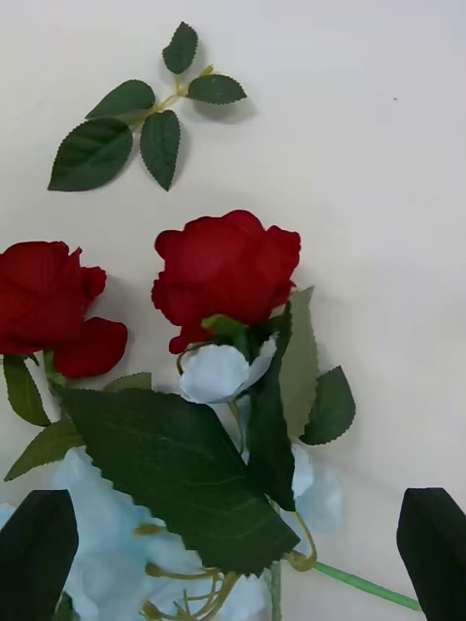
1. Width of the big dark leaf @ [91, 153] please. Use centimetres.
5.5 cm.
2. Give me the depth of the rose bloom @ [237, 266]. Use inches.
7.3 in.
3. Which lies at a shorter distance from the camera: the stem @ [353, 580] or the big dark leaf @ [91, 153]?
The stem.
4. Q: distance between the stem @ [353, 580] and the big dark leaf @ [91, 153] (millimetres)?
327 mm.
